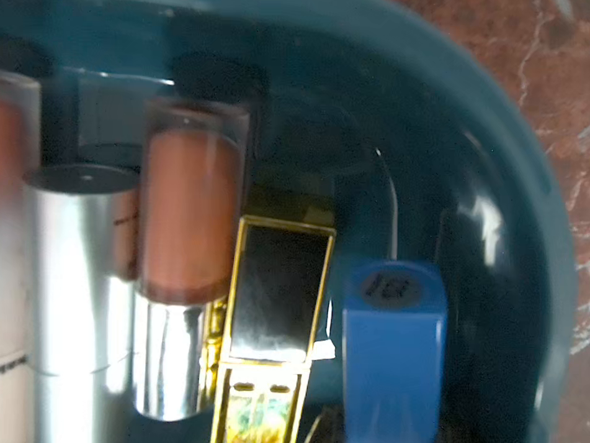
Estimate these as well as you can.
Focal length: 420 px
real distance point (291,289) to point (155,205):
3.6 cm
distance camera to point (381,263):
8.6 cm
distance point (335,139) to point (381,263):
4.1 cm
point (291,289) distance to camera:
10.9 cm
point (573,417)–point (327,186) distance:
13.6 cm
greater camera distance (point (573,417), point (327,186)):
Point (573,417)
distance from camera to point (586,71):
10.8 cm
